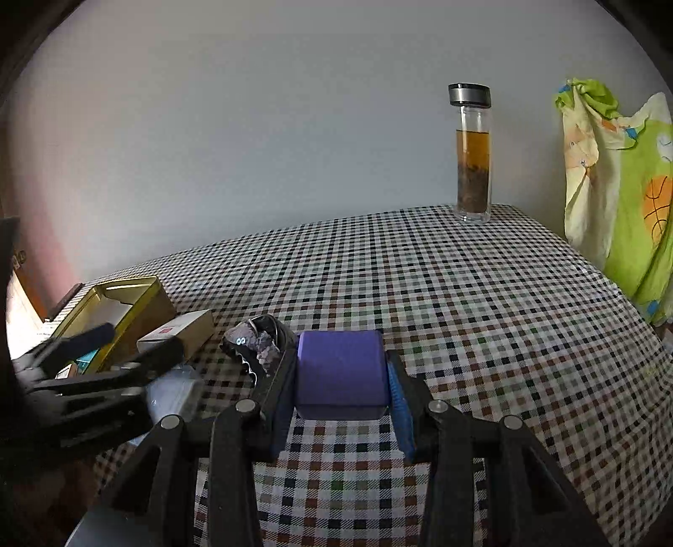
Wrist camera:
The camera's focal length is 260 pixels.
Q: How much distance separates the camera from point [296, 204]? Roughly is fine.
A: 413 mm.
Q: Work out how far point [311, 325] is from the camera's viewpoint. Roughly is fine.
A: 223 mm.
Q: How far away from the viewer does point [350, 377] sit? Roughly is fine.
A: 101 mm.
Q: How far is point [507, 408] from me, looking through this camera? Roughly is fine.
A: 128 mm.
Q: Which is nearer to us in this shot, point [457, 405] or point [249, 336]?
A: Point [457, 405].
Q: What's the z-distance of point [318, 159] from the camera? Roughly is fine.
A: 370 mm.
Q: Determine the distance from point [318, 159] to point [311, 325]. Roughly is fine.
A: 277 mm.
